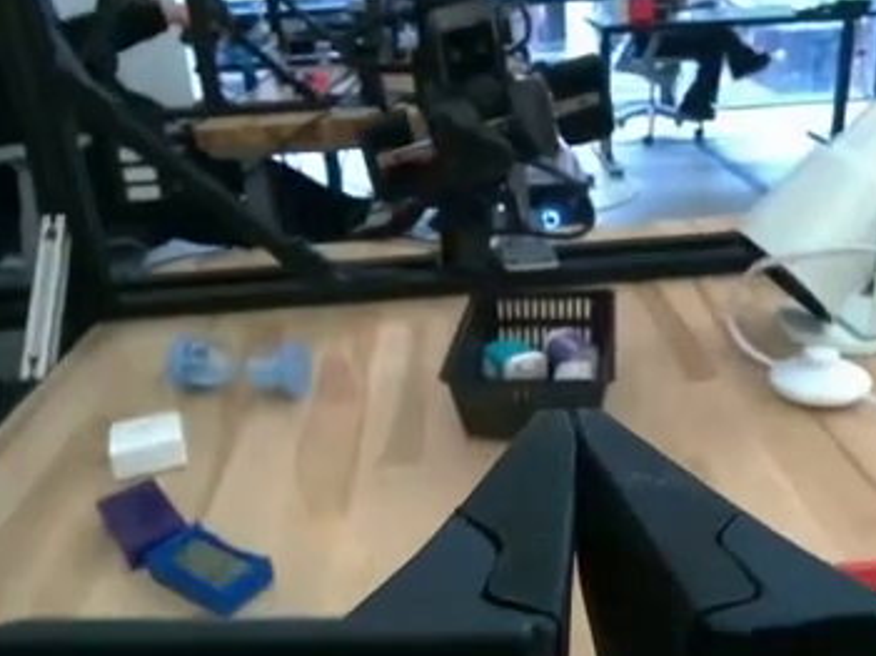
(1) Could you estimate how far the white plug block at x=143, y=437 is from the camera? Use inches. A rough figure will do.
Solution: Looks like 21 inches.
(2) How far does the camera sit from the blue clock? Use inches. A rough figure will do.
Solution: Depth: 17 inches.
(3) Would a ruler show the blue clock as wider than 3 inches?
Solution: No
